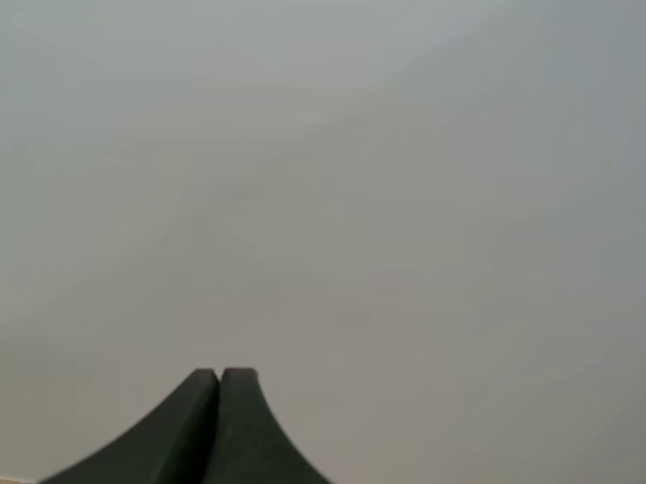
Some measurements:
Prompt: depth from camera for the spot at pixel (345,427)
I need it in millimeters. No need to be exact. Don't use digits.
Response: Three hundred ninety-five millimetres

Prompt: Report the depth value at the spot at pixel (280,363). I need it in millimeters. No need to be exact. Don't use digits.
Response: Three hundred seventy-six millimetres

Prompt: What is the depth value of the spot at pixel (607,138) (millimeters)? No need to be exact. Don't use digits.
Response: Three hundred ten millimetres

